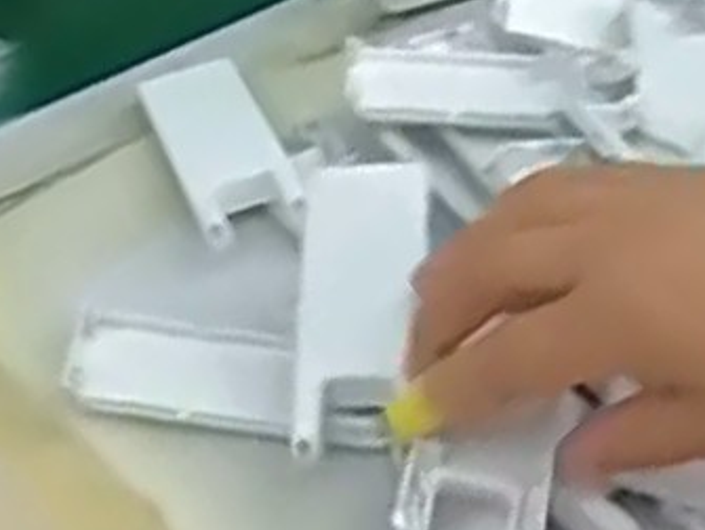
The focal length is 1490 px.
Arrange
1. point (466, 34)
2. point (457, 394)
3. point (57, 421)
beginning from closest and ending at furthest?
point (457, 394), point (57, 421), point (466, 34)

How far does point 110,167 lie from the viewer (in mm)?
527

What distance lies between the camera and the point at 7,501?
0.439 m

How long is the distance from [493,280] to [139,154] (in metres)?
0.179

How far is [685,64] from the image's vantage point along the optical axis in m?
0.556

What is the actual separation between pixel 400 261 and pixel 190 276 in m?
0.074

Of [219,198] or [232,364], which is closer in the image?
[232,364]

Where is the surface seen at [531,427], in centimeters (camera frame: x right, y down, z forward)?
(5.2, 4.8, 44.4)

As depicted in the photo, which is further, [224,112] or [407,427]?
[224,112]

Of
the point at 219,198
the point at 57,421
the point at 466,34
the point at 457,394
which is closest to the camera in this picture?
the point at 457,394

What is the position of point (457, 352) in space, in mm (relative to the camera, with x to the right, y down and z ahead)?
(28, 23, 405)

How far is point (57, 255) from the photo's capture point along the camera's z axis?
497mm

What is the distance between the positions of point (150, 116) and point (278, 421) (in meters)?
0.153

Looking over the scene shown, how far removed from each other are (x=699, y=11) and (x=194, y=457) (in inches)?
10.47

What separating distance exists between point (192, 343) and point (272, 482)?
5.7 cm

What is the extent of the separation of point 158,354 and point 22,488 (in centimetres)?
6.1

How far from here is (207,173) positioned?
1.709 ft

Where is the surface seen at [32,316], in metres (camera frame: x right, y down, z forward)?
(-0.105, 0.017, 0.481)

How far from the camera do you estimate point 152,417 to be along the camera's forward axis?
17.78 inches

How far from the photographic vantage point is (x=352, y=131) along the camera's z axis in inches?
21.26

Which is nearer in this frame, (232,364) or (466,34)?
(232,364)

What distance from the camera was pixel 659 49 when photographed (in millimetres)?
558

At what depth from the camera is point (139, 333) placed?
1.552ft
